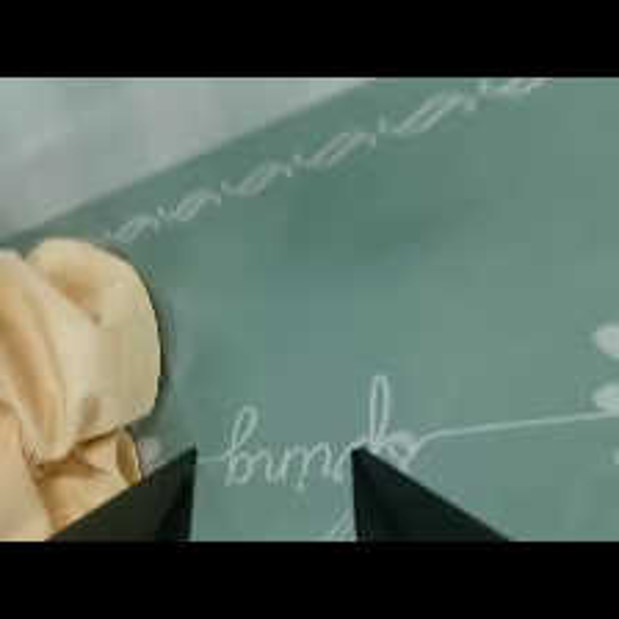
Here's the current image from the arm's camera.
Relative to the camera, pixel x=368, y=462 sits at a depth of 18.2 cm.
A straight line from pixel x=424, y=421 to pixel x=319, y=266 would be 7.0 cm long.
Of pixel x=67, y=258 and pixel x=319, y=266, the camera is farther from pixel x=67, y=258.
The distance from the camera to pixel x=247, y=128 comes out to 24.4 cm.
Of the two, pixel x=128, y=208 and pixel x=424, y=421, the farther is pixel x=128, y=208.
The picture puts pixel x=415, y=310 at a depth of 22.8 cm.
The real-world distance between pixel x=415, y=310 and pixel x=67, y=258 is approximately 16.3 cm.
